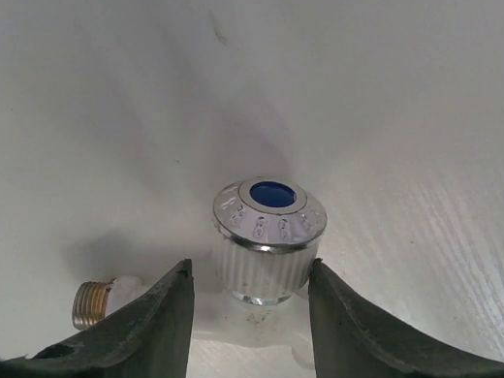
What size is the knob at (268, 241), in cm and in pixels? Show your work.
Physical span ≈ 4.3 cm
Opposite edges: (267, 305), (270, 178)
Span in pixels = √((270 - 267)² + (305 - 178)²) = 127 px
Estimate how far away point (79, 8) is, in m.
0.133
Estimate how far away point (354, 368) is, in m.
0.082
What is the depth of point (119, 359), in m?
0.068
